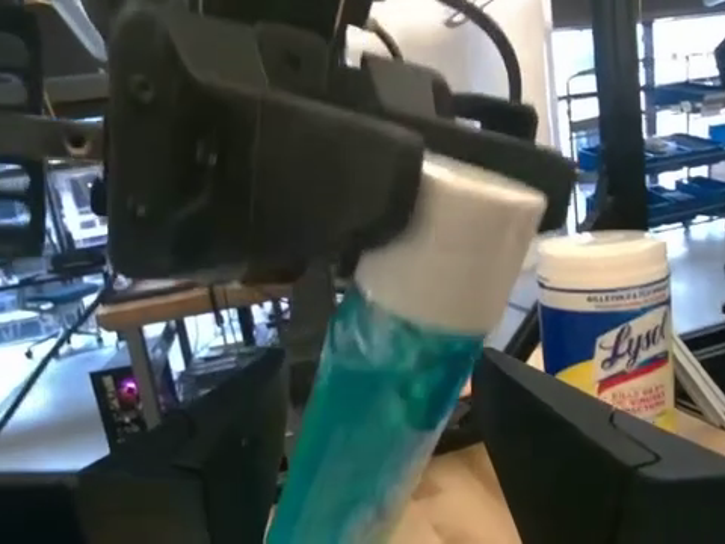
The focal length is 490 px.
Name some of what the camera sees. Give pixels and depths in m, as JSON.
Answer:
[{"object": "teal tube", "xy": [375, 401], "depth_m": 0.071}]

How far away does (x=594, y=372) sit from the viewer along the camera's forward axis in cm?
42.8

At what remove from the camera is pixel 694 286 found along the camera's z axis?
11.400 ft

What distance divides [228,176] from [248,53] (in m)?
0.032

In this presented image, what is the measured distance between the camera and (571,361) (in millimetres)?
440

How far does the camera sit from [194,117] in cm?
9.8

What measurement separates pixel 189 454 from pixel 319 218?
0.122ft

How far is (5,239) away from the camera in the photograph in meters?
0.114

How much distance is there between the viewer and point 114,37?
0.098 meters

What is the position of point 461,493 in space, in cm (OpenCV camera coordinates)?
(9.2, 20.7, 45.8)

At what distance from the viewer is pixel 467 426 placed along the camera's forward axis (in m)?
0.537

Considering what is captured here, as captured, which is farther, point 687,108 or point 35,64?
point 687,108

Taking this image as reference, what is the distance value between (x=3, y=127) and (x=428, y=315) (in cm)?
10.5

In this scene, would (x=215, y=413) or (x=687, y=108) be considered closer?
(x=215, y=413)

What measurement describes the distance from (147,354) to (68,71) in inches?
131.06

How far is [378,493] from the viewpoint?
0.079m

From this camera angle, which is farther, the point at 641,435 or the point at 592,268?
the point at 592,268

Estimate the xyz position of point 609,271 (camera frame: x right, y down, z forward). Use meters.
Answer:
(0.202, -0.001, 0.409)
